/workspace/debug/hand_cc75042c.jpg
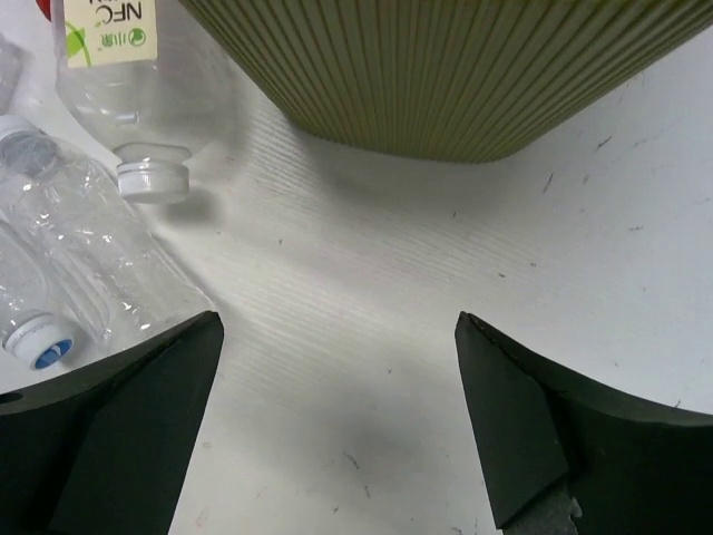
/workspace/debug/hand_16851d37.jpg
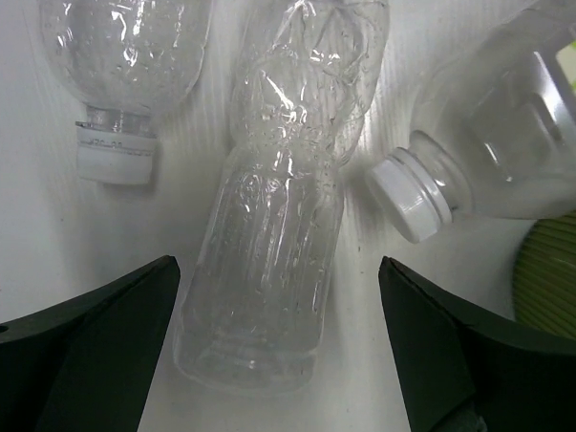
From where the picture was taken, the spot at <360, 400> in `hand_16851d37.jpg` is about 228 mm away.
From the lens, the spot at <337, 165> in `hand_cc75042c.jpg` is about 298 mm away.
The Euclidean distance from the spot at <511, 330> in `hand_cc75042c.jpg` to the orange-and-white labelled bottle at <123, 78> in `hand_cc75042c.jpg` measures 275 mm.
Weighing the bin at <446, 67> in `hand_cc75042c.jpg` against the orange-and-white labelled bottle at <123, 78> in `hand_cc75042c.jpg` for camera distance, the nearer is the bin.
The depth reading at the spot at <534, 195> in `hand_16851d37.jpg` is 138 mm.
